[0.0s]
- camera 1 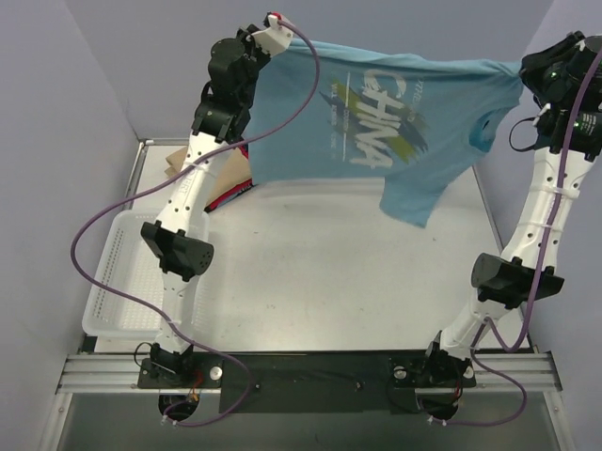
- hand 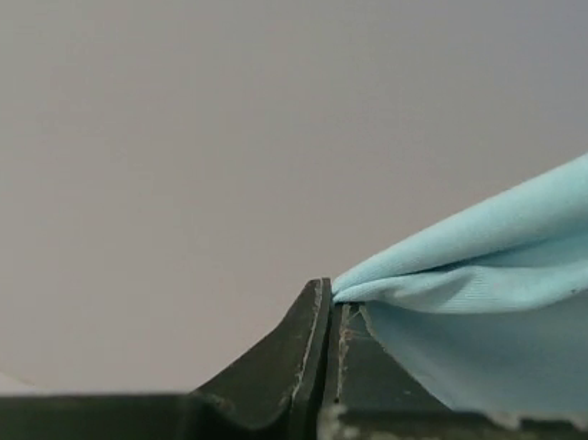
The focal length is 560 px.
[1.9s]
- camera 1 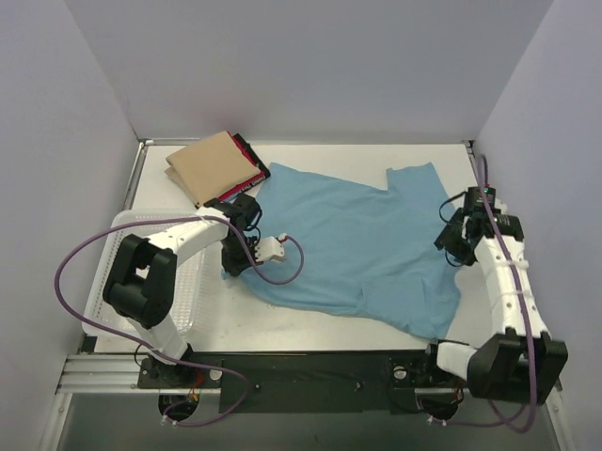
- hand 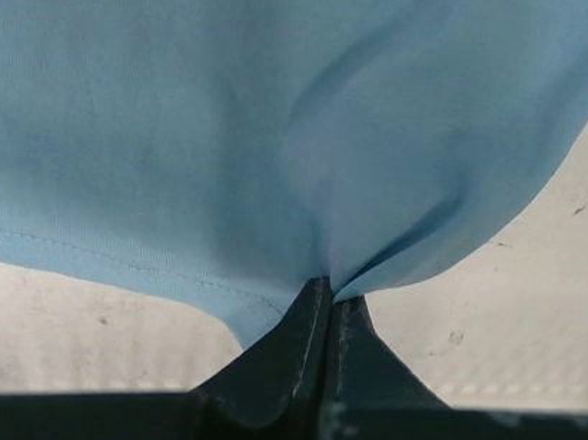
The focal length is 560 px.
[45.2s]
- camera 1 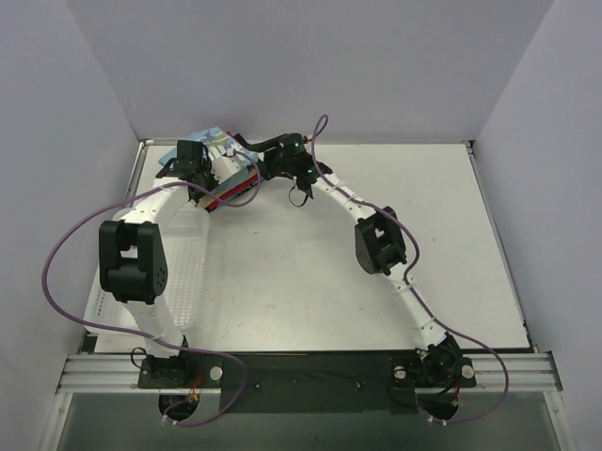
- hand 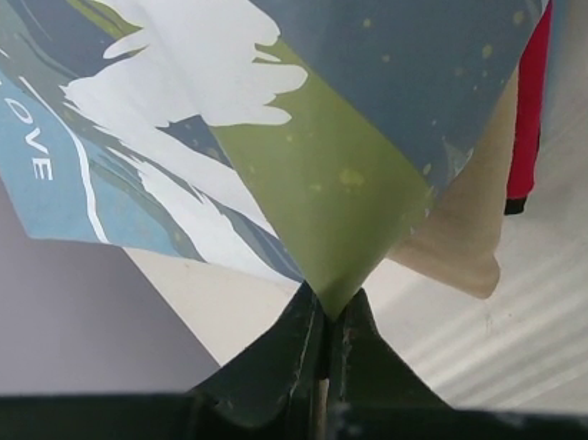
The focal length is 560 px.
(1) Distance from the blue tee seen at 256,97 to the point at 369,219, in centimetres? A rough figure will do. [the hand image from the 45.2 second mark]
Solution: I'd say 3 cm.
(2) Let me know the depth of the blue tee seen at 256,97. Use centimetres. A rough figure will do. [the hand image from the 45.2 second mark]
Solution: It's roughly 11 cm from the lens.
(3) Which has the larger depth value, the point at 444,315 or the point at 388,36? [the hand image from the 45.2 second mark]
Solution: The point at 444,315.
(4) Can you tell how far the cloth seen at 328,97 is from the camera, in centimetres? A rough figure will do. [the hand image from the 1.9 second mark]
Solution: Roughly 15 cm.
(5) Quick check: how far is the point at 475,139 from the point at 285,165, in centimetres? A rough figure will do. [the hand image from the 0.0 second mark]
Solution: I get 11 cm.
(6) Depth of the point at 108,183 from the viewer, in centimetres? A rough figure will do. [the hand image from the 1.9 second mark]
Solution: I'd say 16 cm.
